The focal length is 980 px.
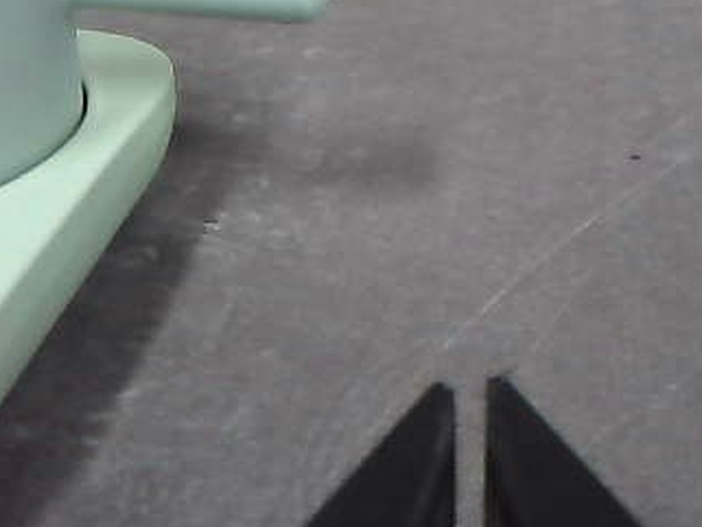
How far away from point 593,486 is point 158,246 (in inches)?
12.26

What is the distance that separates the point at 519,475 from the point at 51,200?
0.796ft

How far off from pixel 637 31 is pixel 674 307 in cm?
27.8

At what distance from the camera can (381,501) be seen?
93 millimetres

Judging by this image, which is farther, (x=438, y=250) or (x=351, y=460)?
(x=438, y=250)

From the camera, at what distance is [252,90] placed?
50.4cm

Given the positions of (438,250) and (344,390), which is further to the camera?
(438,250)

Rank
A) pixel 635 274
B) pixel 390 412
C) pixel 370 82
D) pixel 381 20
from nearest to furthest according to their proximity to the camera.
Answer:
pixel 390 412
pixel 635 274
pixel 370 82
pixel 381 20

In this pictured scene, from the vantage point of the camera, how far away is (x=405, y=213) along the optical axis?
16.13 inches

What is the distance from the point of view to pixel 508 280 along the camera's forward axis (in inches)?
14.57

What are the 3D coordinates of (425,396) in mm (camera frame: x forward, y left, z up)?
(120, -9, -16)

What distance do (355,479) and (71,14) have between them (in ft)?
0.885

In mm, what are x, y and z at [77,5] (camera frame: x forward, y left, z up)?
(326, 88, 84)

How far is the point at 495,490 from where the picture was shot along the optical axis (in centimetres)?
10.5

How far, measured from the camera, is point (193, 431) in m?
0.309

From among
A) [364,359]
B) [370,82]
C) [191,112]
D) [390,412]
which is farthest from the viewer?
[370,82]

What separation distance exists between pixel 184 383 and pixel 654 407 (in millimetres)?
150

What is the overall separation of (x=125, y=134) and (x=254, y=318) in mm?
77

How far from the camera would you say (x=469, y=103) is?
49.5cm

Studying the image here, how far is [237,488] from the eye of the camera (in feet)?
0.953

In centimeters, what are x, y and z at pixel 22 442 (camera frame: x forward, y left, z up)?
(30.6, 9.4, -5.1)

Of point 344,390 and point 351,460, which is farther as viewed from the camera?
point 344,390

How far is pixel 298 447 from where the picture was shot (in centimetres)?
30.3
